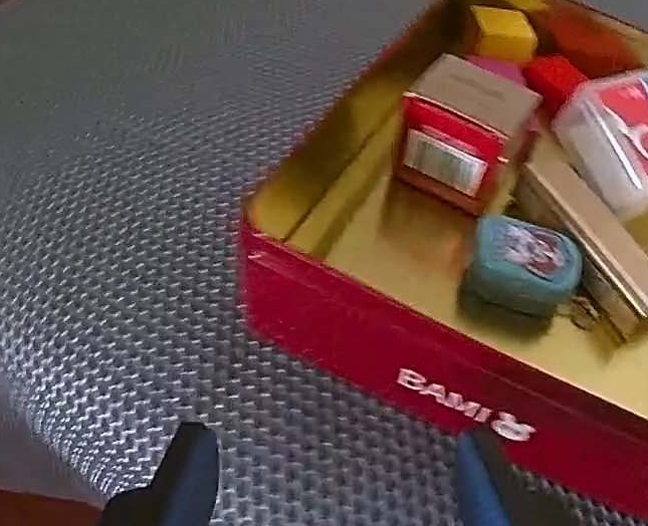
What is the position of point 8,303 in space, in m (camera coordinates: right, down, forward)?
(-0.136, 0.017, 0.243)

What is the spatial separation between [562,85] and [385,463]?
0.754 ft

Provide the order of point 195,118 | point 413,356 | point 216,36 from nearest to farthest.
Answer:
1. point 413,356
2. point 195,118
3. point 216,36

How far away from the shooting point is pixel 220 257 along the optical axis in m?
0.26

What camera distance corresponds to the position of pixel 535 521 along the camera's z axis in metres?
0.08

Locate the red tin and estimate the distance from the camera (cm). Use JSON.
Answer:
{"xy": [446, 372], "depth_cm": 19.1}

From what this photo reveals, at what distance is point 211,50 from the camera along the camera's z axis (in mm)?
353

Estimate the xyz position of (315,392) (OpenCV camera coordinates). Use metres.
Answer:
(-0.003, 0.048, 0.224)

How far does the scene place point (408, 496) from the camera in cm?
20.0

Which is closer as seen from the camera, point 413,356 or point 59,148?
point 413,356

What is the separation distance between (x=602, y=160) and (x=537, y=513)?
0.715ft

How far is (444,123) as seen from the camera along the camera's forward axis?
9.69 inches

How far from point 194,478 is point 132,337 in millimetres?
146

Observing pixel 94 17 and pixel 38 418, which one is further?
pixel 94 17

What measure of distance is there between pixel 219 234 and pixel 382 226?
7.2cm

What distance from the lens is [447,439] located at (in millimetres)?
213

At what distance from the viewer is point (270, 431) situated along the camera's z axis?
214 millimetres

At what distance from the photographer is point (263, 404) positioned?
0.724ft
